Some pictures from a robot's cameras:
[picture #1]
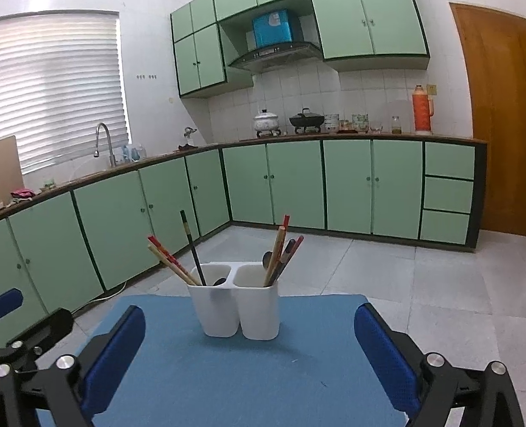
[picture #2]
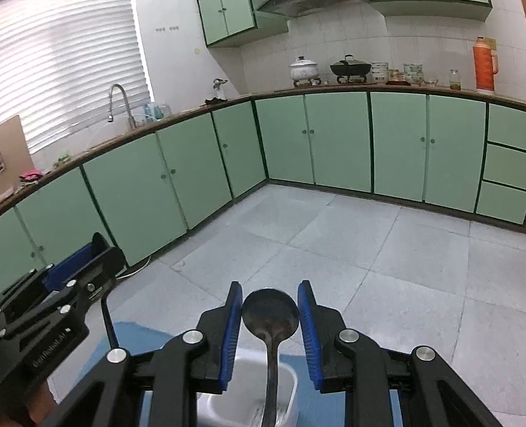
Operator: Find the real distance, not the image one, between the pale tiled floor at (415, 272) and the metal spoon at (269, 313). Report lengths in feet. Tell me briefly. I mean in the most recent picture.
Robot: About 3.9 feet, straight-line.
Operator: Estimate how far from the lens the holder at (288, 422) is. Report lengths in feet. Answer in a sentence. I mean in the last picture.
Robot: The holder at (288, 422) sits about 0.6 feet away.
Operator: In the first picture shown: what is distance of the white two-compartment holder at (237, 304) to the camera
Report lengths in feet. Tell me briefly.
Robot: Close to 1.3 feet.
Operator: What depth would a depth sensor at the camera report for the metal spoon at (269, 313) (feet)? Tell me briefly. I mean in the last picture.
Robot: Roughly 0.4 feet.
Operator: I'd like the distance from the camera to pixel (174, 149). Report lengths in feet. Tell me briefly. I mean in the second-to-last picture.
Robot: Maybe 8.2 feet.
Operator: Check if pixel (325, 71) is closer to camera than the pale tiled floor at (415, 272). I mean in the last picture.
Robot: no
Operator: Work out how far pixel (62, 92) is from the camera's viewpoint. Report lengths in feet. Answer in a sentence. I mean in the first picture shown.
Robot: It's roughly 4.7 feet from the lens.
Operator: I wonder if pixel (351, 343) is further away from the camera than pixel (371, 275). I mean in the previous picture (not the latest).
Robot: no
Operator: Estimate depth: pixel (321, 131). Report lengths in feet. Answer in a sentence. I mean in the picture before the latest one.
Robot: The depth is 6.9 feet.
